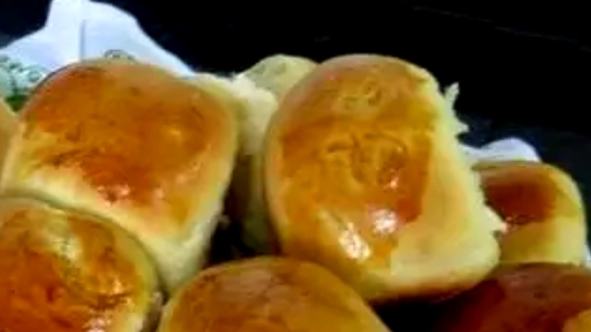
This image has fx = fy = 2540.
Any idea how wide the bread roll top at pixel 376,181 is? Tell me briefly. That'd be about 63 millimeters.
